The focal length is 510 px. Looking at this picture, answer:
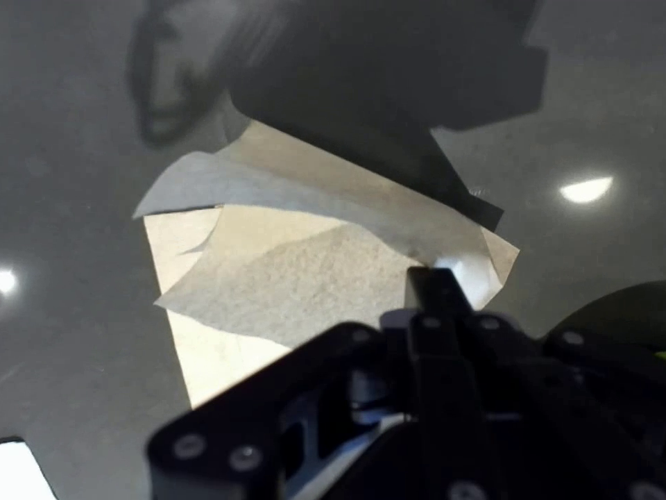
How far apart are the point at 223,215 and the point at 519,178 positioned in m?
0.18

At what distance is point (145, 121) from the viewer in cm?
30.4

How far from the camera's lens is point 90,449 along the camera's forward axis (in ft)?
1.27

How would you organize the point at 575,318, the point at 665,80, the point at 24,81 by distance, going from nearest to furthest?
the point at 665,80
the point at 24,81
the point at 575,318

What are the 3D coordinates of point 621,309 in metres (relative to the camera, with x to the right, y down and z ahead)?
(0.187, 0.038, 0.326)

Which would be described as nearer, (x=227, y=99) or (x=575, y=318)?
(x=227, y=99)

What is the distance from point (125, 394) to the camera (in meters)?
0.37

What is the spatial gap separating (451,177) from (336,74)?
3.55 inches

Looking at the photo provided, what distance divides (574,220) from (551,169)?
36 mm

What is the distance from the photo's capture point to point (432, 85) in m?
0.29

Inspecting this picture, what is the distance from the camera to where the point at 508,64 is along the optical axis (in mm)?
282

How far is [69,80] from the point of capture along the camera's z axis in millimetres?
300

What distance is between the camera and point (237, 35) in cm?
28.6

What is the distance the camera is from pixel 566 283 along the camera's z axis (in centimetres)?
32.2

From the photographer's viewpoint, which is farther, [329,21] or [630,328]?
[630,328]

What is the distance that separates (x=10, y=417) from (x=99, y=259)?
0.501 ft

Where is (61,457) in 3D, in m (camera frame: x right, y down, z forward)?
(-0.206, 0.158, 0.390)

